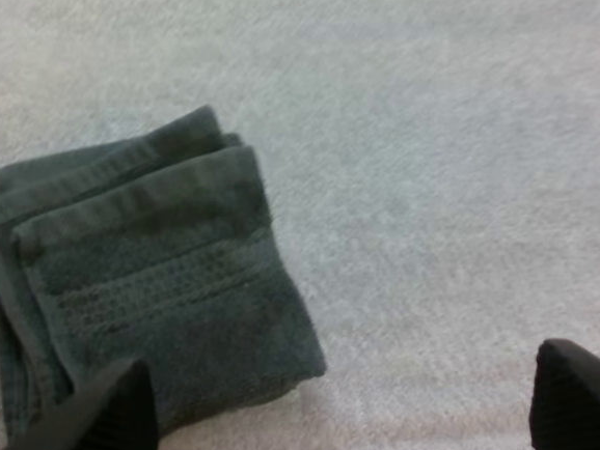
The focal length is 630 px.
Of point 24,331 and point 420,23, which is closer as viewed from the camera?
point 24,331

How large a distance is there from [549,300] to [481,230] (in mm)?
60

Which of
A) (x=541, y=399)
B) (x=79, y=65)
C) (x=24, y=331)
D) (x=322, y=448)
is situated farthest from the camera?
(x=79, y=65)

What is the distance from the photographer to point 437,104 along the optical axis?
426mm

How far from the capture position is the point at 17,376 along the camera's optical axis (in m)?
0.306

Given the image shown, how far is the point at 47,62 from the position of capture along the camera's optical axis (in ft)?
1.346

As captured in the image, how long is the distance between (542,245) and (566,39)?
0.505ft

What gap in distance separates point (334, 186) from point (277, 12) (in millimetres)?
129

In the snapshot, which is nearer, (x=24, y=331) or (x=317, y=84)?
(x=24, y=331)

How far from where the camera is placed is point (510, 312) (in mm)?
389

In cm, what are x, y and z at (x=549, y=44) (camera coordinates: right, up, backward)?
(17.5, 12.7, -44.6)

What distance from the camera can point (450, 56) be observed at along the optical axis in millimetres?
437

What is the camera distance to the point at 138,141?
1.099 feet

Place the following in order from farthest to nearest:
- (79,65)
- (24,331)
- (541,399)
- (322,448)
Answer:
(79,65) → (322,448) → (24,331) → (541,399)

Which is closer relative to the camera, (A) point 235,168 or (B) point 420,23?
(A) point 235,168

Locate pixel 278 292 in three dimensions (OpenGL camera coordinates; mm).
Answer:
(-11, -35, -323)

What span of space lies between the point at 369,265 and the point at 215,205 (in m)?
0.112

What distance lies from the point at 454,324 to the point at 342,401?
84mm

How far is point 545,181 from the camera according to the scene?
0.416 metres

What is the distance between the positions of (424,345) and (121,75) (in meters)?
0.255

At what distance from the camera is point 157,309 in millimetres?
323

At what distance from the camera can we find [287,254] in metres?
0.388

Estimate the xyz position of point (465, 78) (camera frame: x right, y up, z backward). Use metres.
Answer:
(0.113, 0.100, -0.433)
